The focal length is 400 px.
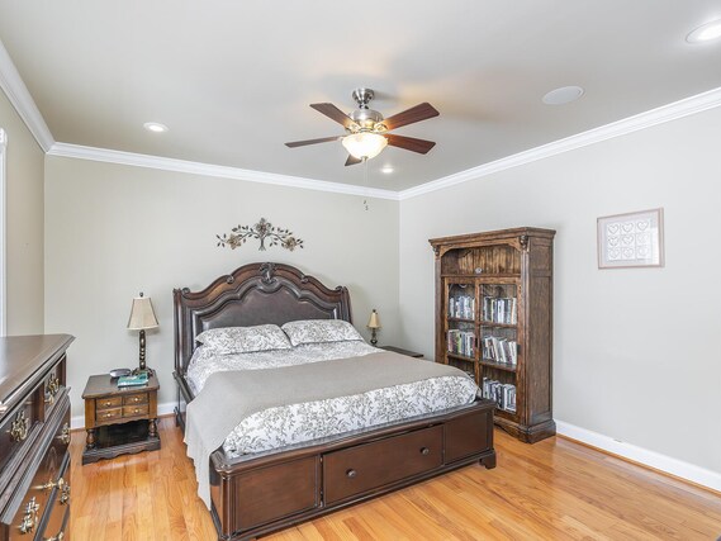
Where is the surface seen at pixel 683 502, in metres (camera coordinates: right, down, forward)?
(2.05, 1.47, 2.63)

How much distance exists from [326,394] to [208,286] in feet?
7.26

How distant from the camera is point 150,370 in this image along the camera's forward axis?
357cm

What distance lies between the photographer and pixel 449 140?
3526 mm

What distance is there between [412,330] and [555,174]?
2.60 meters

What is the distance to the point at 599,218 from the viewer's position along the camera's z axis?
3405mm

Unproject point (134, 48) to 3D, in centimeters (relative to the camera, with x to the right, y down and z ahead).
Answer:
(-122, -120, 211)

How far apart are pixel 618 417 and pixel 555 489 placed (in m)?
0.96

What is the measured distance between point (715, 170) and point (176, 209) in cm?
446

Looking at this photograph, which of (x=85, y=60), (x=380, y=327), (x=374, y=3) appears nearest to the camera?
(x=374, y=3)

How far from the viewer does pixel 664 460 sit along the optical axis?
3006 millimetres

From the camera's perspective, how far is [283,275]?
4473 mm

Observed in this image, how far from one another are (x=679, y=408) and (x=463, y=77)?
2.75 metres

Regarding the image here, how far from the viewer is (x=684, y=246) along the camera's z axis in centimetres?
290

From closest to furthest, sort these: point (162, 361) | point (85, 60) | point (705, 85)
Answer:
point (85, 60), point (705, 85), point (162, 361)

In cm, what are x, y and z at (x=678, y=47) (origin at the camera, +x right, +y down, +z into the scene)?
(168, -118, 220)

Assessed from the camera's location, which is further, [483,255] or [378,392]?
[483,255]

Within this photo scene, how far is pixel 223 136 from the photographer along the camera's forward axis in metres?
3.37

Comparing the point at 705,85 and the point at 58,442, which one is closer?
the point at 58,442

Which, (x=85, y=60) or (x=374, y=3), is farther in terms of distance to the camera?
(x=85, y=60)

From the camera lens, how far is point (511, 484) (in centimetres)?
282

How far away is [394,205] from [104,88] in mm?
3761

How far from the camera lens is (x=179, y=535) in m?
2.19
